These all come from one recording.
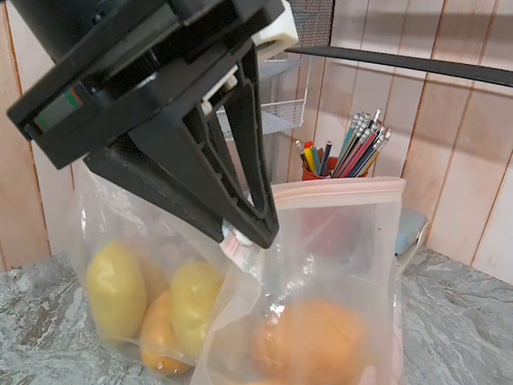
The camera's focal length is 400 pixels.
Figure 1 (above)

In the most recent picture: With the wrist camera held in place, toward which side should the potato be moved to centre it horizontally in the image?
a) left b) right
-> b
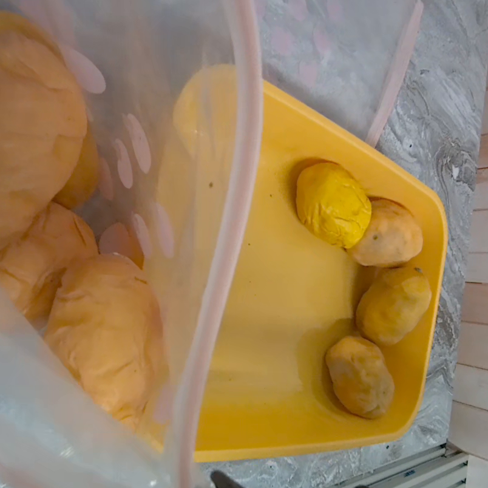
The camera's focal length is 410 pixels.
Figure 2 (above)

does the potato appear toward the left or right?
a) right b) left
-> a
